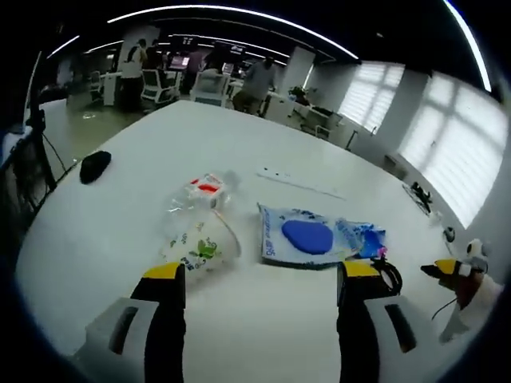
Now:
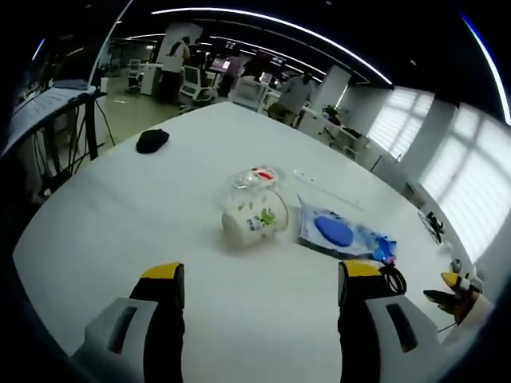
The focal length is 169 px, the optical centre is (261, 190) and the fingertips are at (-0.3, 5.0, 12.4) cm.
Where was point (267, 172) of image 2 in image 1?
[211, 183]
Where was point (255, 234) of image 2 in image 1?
[197, 272]
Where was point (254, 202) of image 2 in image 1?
[189, 232]
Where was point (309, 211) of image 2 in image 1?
[273, 218]
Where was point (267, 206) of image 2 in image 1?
[205, 235]
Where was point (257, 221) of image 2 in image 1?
[194, 257]
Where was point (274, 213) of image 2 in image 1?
[216, 242]
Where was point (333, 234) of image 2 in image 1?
[306, 241]
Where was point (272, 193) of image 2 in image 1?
[212, 215]
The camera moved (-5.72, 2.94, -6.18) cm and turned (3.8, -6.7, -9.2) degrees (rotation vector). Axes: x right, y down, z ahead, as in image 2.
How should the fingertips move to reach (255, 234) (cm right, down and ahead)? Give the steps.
Same point in image 1: (197, 272)
Lens distortion: too large to triangulate
Depth ~ 22.0 cm
Right of the camera ~ -0.7 cm
Down from the camera ~ 5.9 cm
From the fingertips = (right, down, depth) - fingertips = (-0.7, 5.9, 22.0) - (-0.3, 5.0, 12.4) = (-0.4, 0.9, 9.6) cm
If I closed now, would that point be between the fingertips? no
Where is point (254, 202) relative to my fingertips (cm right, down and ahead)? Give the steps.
Same point in image 1: (189, 232)
Lens distortion: too large to triangulate
Depth ~ 23.9 cm
Right of the camera = (x - centre x) * depth / focal length = (254 - 261) * 23.9 / 169 = -1.0 cm
Down from the camera = (y - centre y) * depth / focal length = (202 - 190) * 23.9 / 169 = 1.7 cm
From the fingertips = (right, down, depth) - fingertips = (-1.0, 1.7, 23.9) - (-0.3, 5.0, 12.4) = (-0.7, -3.3, 11.5) cm
If I closed now, would that point be between the fingertips? no
